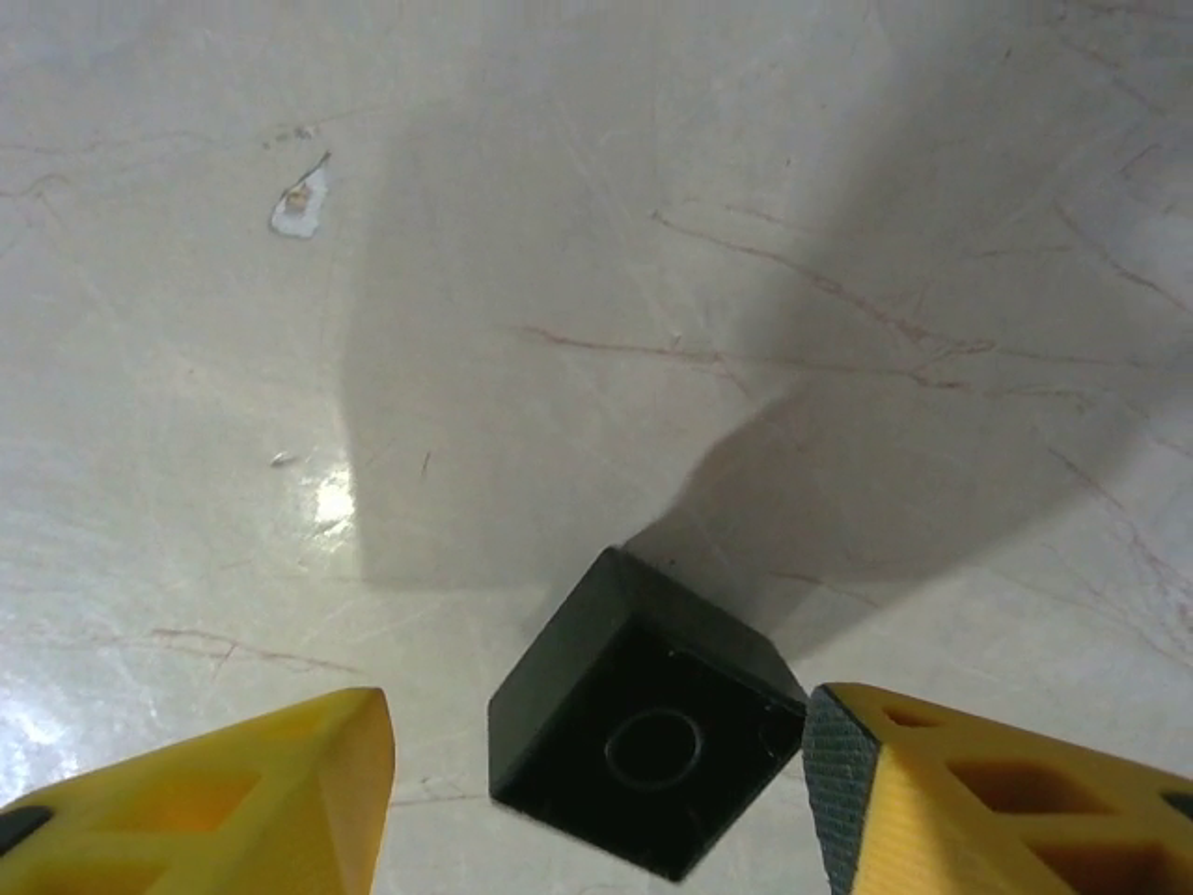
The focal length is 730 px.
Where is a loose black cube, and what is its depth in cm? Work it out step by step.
Location: (644, 737)
Edge pixels: (525, 654), (756, 795)
Size in pixels = √((756 - 525)² + (795 - 654)²) = 271 px
True size ≈ 3.8 cm
Distance from the camera = focal length · true size / size in pixels = 730 · 3.8 / 271 = 10.2 cm
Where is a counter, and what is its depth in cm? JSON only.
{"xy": [560, 224], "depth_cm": 9.2}
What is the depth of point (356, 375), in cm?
9.9
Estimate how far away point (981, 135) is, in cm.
8.8
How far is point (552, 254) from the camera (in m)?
0.093
